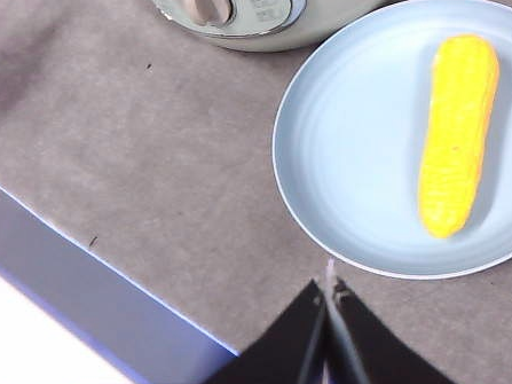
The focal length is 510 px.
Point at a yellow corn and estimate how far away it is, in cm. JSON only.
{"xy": [464, 63], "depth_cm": 31.5}
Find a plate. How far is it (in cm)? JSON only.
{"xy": [353, 112], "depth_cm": 36.6}
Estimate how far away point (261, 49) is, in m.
0.39
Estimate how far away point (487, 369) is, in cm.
28.2
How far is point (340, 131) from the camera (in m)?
0.36
